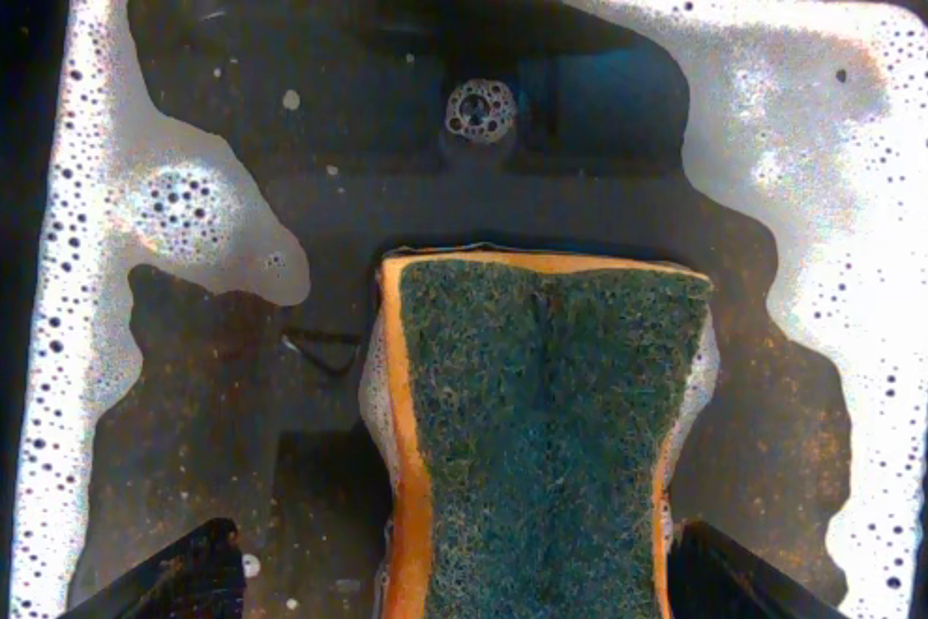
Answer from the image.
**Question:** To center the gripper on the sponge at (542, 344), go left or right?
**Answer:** Right.

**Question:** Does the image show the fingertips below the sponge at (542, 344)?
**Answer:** Yes.

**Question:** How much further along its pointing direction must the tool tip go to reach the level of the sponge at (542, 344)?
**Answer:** 1.3 cm.

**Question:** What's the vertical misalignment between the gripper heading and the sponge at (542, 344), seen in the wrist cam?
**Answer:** Up 3.0 cm.

